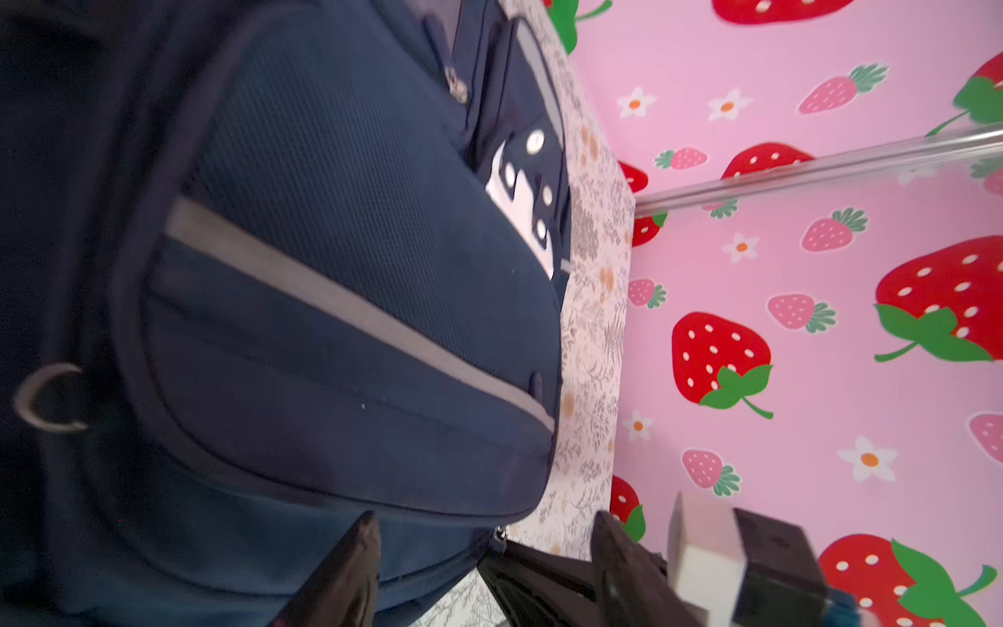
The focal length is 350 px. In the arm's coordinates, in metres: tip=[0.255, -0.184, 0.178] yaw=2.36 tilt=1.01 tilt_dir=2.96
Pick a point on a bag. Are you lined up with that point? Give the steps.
Bag: at (283, 292)
Spot straight below the gripper: (368, 485)
Error right in the picture ≈ -0.029 m
Error up in the picture ≈ 0.062 m
Picture right, in the arm's axes = (cos(yaw), sin(yaw)) = (cos(2.36), sin(2.36)) = (-0.710, 0.704)
Picture up, in the arm's axes = (-sin(yaw), cos(yaw)) = (-0.704, -0.710)
Move = error right · picture right + error up · picture up = -0.029 · (-0.710, 0.704) + 0.062 · (-0.704, -0.710) = (-0.023, -0.064) m
Goal = tip + move = (0.255, -0.184) + (-0.023, -0.064) = (0.232, -0.248) m
Length of the move = √((-0.023)² + (-0.064)²) = 0.068 m
Lined up (within 0.02 m)? 0.068 ≥ 0.02, so no
